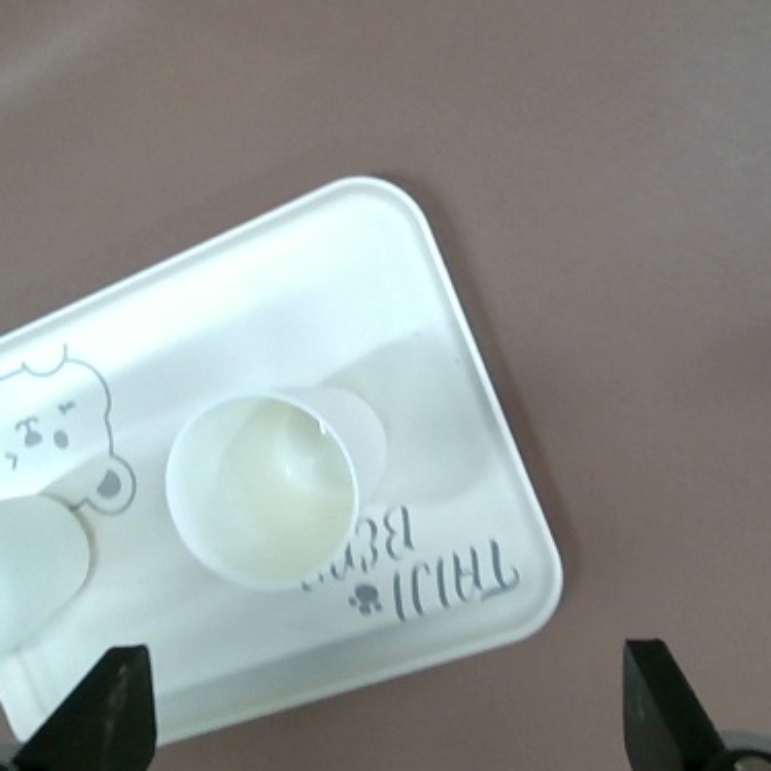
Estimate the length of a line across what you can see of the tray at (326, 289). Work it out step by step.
True size ≈ 22.1 cm
Edge pixels: (136, 277), (308, 699)
Size in pixels = sqrt((308 - 136)^2 + (699 - 277)^2) = 456 px
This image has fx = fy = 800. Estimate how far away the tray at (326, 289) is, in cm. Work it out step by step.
Depth = focal length * true size / size in pixels = 800 * 22.1 / 456 = 38.8 cm
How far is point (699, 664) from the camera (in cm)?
35.5
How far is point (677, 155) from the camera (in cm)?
33.4
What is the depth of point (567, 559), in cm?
36.1
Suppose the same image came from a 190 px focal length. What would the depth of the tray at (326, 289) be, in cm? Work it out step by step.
Depth = focal length * true size / size in pixels = 190 * 22.1 / 456 = 9.2 cm
